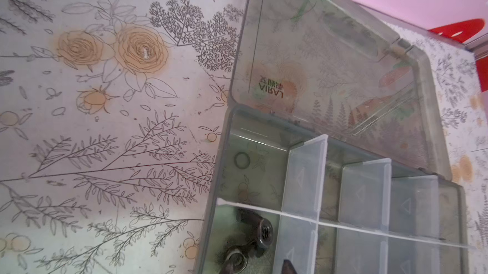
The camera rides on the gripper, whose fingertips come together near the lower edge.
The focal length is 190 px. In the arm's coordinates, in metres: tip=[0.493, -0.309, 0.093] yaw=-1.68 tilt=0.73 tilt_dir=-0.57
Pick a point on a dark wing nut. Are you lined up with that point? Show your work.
Dark wing nut: pixel (261, 233)
Where the gripper would land if it went straight down: (225, 241)
Offset right in the image ≈ 0.023 m
Offset up in the image ≈ 0.009 m
Image right, in the arm's axes = (cos(yaw), sin(yaw)) = (cos(-1.68), sin(-1.68)) = (-0.109, -0.994)
Image up, in the arm's axes = (-sin(yaw), cos(yaw)) = (0.994, -0.109)
Move = offset right × image right + offset up × image up = 0.023 × (-0.109, -0.994) + 0.009 × (0.994, -0.109) = (0.006, -0.024) m
New position = tip + move = (0.493, -0.309) + (0.006, -0.024) = (0.499, -0.333) m
Distance to move = √(0.006² + (-0.024)²) = 0.025 m
Lined up (within 0.02 m)? 0.025 ≥ 0.02, so no
